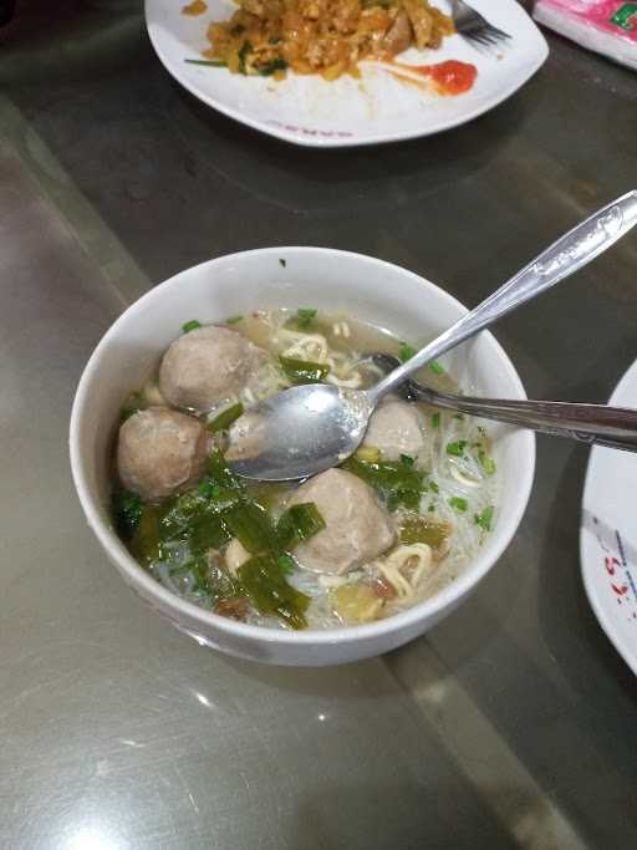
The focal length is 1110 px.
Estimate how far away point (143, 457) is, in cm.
42.6
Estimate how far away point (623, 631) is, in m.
0.45
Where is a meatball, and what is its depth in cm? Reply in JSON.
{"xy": [344, 523], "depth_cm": 42.0}
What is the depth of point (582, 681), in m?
0.48
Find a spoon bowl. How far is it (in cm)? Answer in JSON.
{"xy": [299, 432], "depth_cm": 45.2}
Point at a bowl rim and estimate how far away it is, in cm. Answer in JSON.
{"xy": [281, 634], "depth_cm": 36.8}
